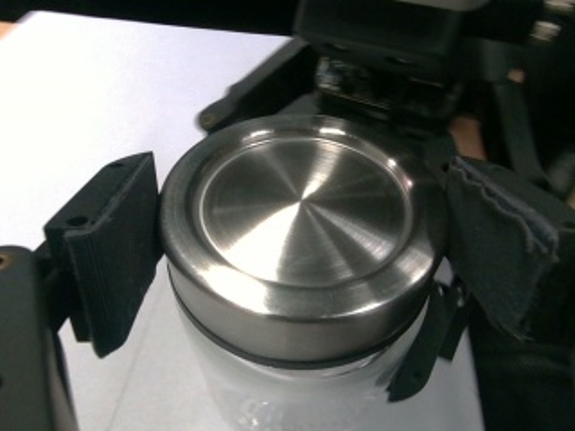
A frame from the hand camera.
Point to a brushed steel lid, then give the depth in meters.
x=304, y=211, 0.107 m
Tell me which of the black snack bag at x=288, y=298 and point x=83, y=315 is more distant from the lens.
I can't answer that: there isn't a black snack bag in the photo.
